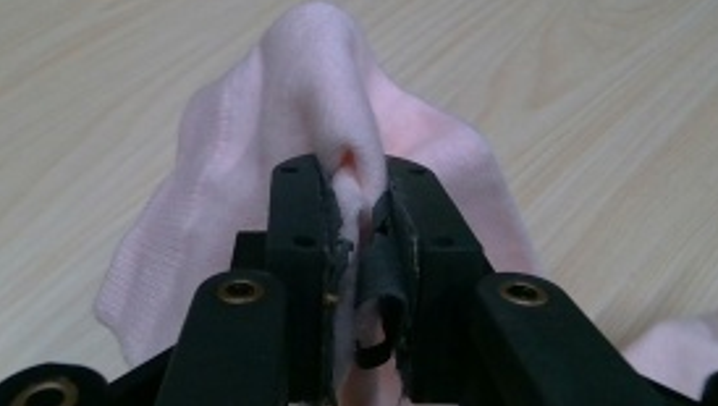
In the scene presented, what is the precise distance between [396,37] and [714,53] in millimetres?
166

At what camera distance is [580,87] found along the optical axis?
28.9cm

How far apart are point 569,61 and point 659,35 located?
0.06m

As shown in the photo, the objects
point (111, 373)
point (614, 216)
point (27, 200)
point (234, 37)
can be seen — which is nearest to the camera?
point (111, 373)

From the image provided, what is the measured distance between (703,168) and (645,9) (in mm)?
105

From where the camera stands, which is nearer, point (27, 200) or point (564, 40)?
point (27, 200)

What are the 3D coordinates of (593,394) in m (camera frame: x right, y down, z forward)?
(0.022, 0.018, 0.058)

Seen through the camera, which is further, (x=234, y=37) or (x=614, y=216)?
(x=234, y=37)

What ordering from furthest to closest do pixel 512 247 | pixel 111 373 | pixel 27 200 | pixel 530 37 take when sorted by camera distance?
pixel 530 37
pixel 27 200
pixel 111 373
pixel 512 247

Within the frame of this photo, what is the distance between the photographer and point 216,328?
0.211ft

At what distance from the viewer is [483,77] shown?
0.29 metres

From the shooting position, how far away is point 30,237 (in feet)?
0.71

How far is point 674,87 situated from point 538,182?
3.92 inches

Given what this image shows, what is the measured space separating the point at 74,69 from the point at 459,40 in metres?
0.19

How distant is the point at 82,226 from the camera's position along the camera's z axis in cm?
22.2

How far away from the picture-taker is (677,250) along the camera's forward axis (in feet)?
0.82

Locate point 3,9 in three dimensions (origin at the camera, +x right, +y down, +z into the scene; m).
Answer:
(-0.186, -0.101, 0.275)

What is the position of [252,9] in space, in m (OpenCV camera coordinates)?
(-0.057, -0.103, 0.293)

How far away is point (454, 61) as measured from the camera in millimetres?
289

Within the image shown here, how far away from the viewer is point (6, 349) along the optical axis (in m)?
0.20

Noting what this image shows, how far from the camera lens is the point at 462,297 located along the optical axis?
8.0 cm

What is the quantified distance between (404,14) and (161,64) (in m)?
0.13

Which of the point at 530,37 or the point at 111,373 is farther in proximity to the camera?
the point at 530,37
